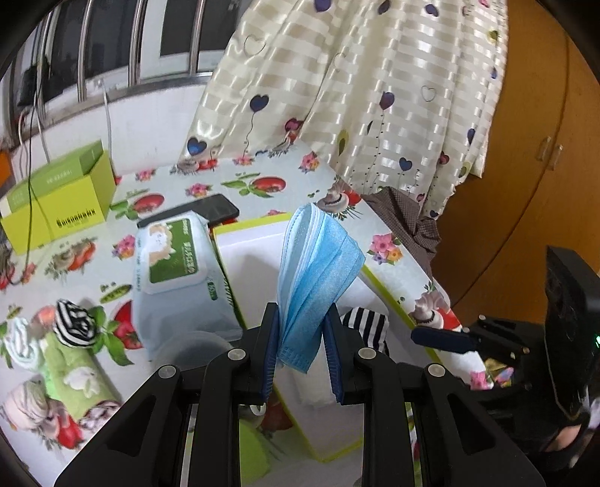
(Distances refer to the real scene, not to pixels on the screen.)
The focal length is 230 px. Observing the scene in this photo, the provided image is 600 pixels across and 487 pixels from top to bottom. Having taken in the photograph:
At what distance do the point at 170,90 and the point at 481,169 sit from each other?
1012 millimetres

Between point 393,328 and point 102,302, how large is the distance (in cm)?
35.2

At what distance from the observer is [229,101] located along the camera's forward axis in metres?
0.40

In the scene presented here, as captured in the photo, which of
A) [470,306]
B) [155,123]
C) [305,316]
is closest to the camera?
[305,316]

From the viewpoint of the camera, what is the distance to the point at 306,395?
0.17 m

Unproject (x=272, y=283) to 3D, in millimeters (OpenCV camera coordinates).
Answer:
(-31, 38, 270)

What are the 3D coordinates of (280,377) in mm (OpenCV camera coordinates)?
(-15, 109, 178)

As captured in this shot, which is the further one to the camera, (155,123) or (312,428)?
(155,123)

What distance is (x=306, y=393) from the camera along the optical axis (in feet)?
0.55

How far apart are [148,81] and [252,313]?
0.52m

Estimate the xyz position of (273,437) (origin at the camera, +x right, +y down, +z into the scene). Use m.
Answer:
(-0.021, 0.159, 0.149)

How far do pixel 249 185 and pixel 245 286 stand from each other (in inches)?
9.88

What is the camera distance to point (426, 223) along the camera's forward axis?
562 mm

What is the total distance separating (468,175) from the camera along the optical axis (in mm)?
689

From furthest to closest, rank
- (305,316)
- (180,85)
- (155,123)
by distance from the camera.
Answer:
(155,123), (180,85), (305,316)

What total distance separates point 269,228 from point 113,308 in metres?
0.24

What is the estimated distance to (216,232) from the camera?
0.28 m

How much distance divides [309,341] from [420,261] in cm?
57.6

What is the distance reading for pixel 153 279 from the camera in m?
0.17

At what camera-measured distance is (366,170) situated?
0.71 meters

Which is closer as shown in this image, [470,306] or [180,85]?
[180,85]

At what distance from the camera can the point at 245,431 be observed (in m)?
0.11

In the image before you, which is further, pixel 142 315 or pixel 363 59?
pixel 363 59
